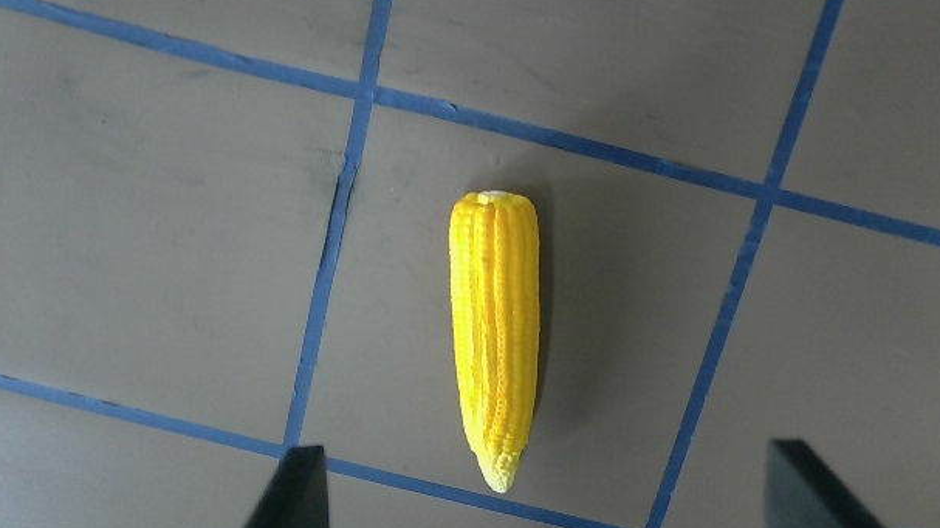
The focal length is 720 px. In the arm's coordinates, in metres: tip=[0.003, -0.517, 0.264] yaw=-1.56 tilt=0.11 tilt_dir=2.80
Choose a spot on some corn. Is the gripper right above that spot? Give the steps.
Corn: at (491, 223)
Spot straight below the gripper: (523, 222)
Gap right in the picture ≈ -0.017 m
Gap up in the picture ≈ 0.000 m
Picture right, in the arm's axes = (cos(yaw), sin(yaw)) = (cos(-1.56), sin(-1.56)) = (0.011, -1.000)
Picture up, in the arm's axes = (-sin(yaw), cos(yaw)) = (1.000, 0.011)
Move = gap right × picture right + gap up × picture up = -0.017 × (0.011, -1.000) + 0.000 × (1.000, 0.011) = (0.000, 0.017) m
New position = tip + move = (0.003, -0.517) + (0.000, 0.017) = (0.003, -0.500) m
Distance to move = √(0.000² + 0.017²) = 0.017 m
Lined up (within 0.02 m)? 0.017 < 0.02, so yes
